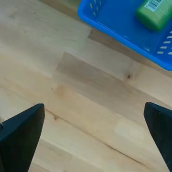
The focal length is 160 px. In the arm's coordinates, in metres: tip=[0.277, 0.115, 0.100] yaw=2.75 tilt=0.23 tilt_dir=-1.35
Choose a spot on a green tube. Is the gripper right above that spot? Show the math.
Green tube: at (155, 9)
Spot straight below the gripper: (102, 86)
Error right in the image ≈ 0.056 m
Error up in the image ≈ 0.090 m
Image right, in the arm's axes = (cos(yaw), sin(yaw)) = (cos(2.75), sin(2.75)) = (-0.924, 0.382)
Image up, in the arm's axes = (-sin(yaw), cos(yaw)) = (-0.382, -0.924)
Move = error right × image right + error up × image up = 0.056 × (-0.924, 0.382) + 0.090 × (-0.382, -0.924) = (-0.086, -0.062) m
New position = tip + move = (0.277, 0.115) + (-0.086, -0.062) = (0.191, 0.053) m
Distance to move = √((-0.086)² + (-0.062)²) = 0.106 m
Lined up (within 0.02 m)? 0.106 ≥ 0.02, so no
